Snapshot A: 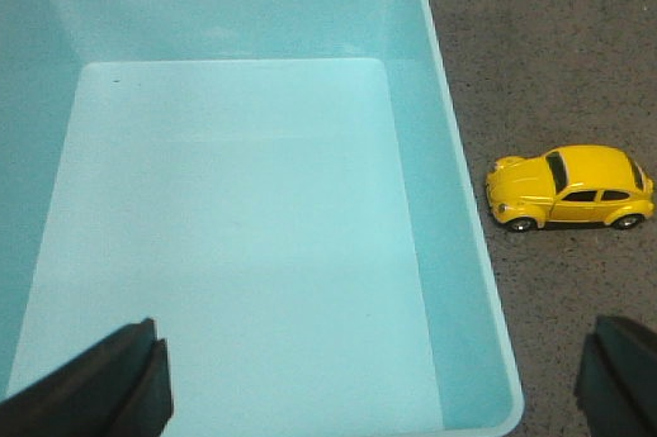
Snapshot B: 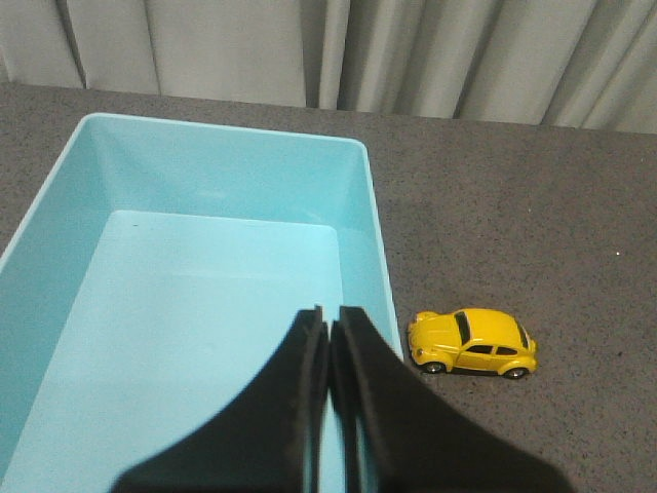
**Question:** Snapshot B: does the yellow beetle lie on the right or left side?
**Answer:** right

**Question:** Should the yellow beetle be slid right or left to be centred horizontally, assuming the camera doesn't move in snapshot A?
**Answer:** left

